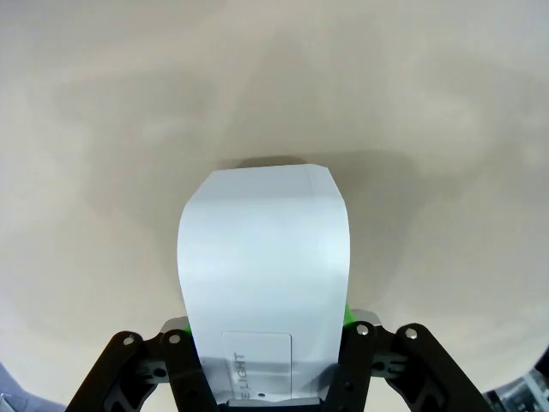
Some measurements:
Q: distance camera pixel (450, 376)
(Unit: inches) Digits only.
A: 3.0
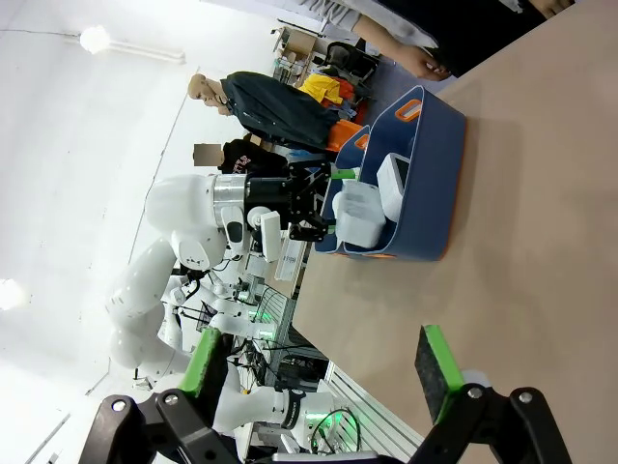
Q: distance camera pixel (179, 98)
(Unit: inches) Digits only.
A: 156.5
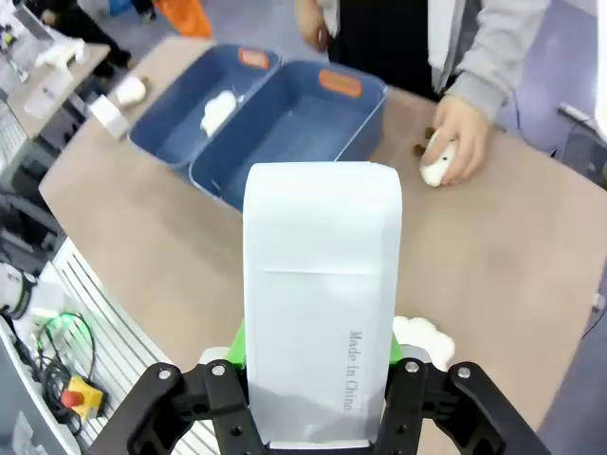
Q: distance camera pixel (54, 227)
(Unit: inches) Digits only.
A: 61.0
